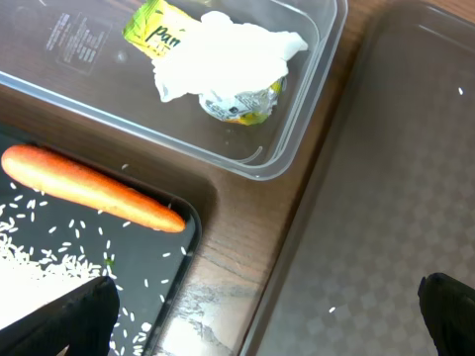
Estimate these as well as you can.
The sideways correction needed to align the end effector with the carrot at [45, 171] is 0.162 m left.
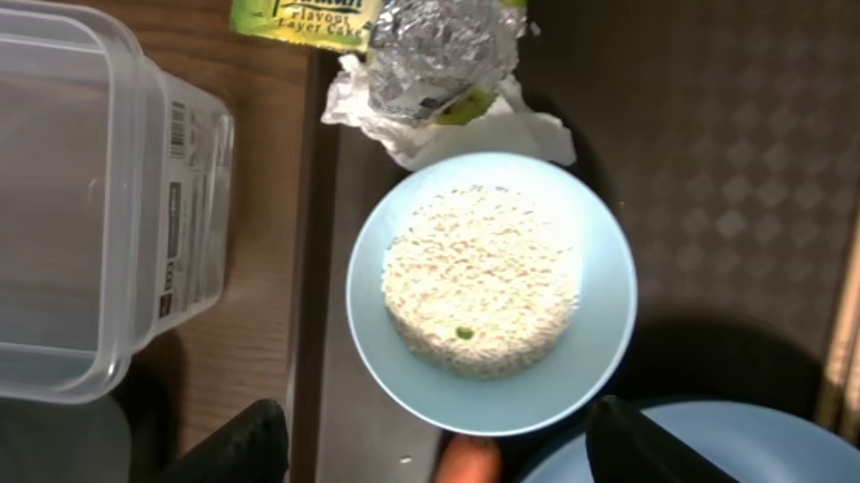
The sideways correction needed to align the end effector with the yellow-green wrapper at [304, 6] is 0.059 m left.
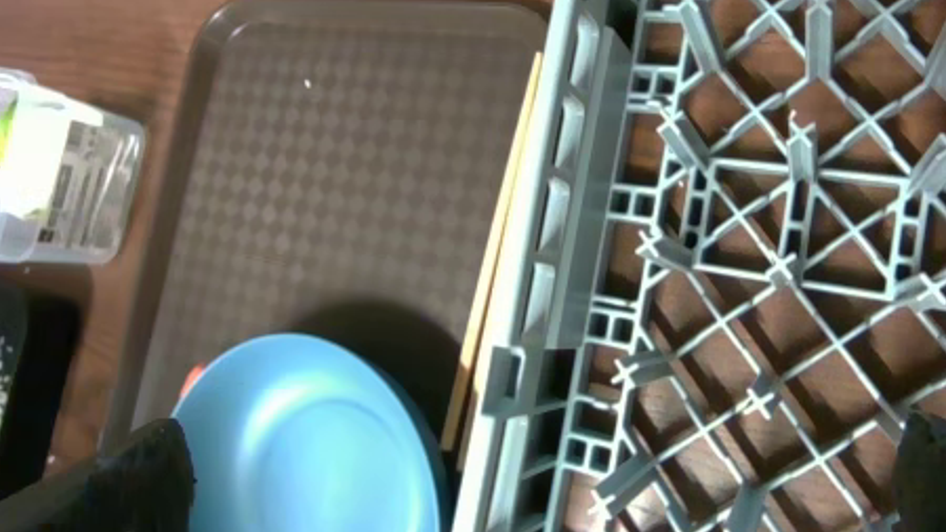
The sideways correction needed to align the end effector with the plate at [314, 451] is 0.148 m left.
